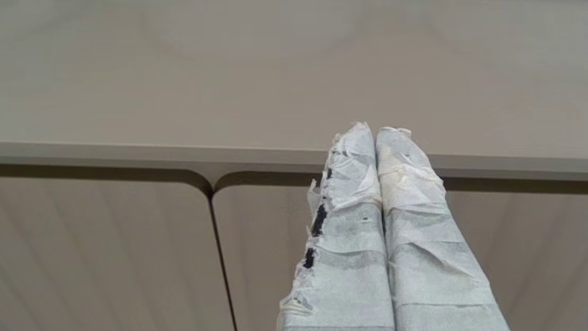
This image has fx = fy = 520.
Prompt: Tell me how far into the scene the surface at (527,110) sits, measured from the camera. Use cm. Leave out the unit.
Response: 41.3

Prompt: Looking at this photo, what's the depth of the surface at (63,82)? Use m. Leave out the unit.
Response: 0.455

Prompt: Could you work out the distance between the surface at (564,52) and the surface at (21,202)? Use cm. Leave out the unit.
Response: 49.8

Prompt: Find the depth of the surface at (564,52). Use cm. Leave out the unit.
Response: 47.3

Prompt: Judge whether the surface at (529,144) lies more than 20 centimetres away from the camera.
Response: Yes.

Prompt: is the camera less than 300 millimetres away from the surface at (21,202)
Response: No.

